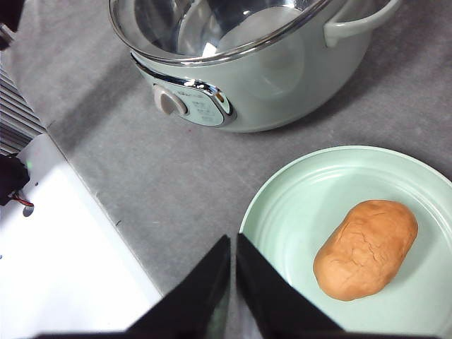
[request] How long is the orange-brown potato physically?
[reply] roughly 8.9 centimeters
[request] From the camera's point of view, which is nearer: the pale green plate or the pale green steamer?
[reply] the pale green steamer
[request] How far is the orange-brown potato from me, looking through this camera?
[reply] roughly 23.3 centimeters
